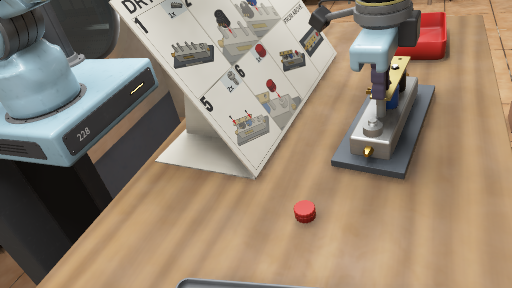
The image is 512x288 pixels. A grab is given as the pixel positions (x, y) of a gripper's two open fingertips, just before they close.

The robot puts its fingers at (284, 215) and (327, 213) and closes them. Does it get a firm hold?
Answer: Yes

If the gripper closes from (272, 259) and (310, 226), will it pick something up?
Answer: No

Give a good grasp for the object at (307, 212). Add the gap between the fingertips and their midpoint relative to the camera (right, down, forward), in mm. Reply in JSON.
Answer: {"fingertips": [[286, 217], [324, 211]], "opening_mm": 47, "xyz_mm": [62, 89, 481]}

